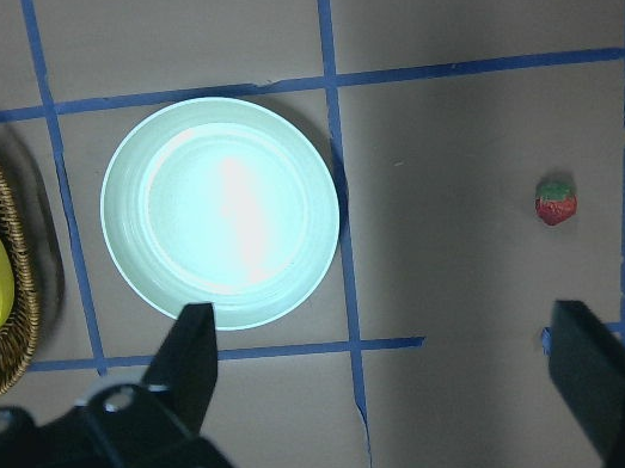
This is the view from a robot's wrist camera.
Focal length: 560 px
How far ahead of the fingertips is the plate near (221, 214), measured along the gripper's pointing direction? 12.0 in.
Gripper needs to go left or right to reach the plate near (221, 214)? Left.
